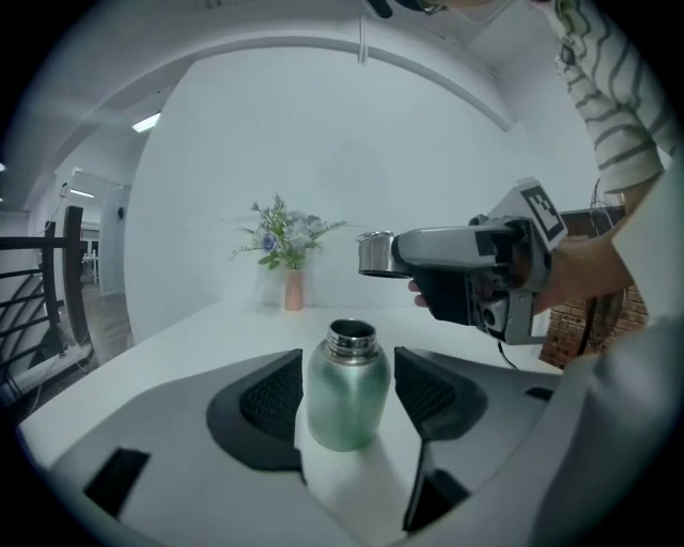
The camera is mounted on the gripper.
How far do you reckon the lid at (x=376, y=255) is from pixel (x=429, y=234) (meters)? Answer in JSON. Answer: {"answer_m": 0.043}
How far do you reckon pixel (x=286, y=185) is from pixel (x=252, y=282) (meters)? Answer in JSON. Answer: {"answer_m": 0.345}
How far do you reckon pixel (x=367, y=283) is from pixel (x=296, y=202) (meters)? Answer in JSON. Answer: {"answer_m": 0.366}
How far do you reckon pixel (x=447, y=258) is from pixel (x=265, y=225) (meters)? Answer in JSON. Answer: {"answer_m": 0.420}
How far is pixel (x=286, y=185) from me, looking through this camera (meters)? Answer in JSON. Answer: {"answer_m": 0.484}
Tell me whether pixel (x=252, y=282) is closer to the camera than the lid at (x=376, y=255). Answer in JSON. Answer: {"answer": false}
Is pixel (x=296, y=202) farther from the camera than pixel (x=447, y=258), or is it the other way around? Answer in JSON. Answer: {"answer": "pixel (x=296, y=202)"}
what depth is pixel (x=265, y=225) at
Use meters. Answer in JSON. Answer: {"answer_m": 0.393}
